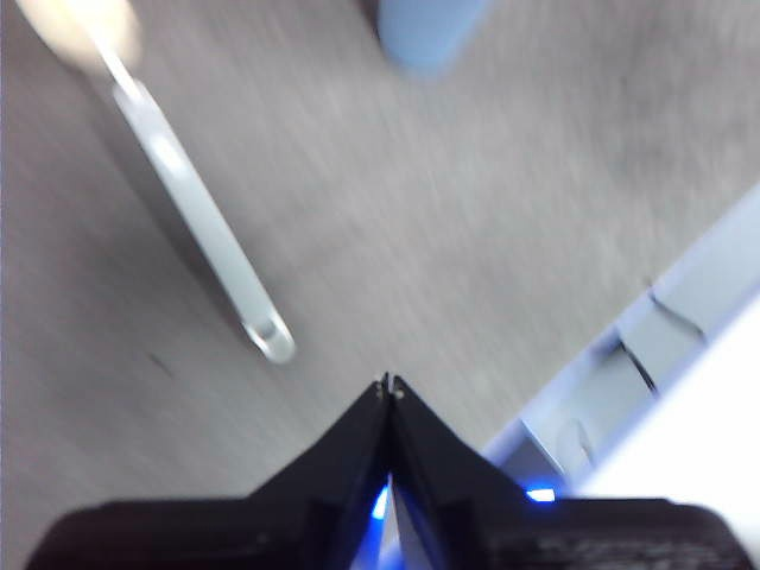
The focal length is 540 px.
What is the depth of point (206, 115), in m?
0.343
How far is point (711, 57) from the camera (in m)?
0.466
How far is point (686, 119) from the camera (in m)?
0.438
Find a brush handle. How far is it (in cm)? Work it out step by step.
Location: (265, 327)
Edge pixels: (131, 93), (284, 361)
Size in pixels = sqrt((284 - 131)^2 + (361 - 93)^2) = 309 px
Physical size: about 17.6 cm
Depth = focal length * physical size / size in pixels = 540 * 17.6 / 309 = 30.8 cm
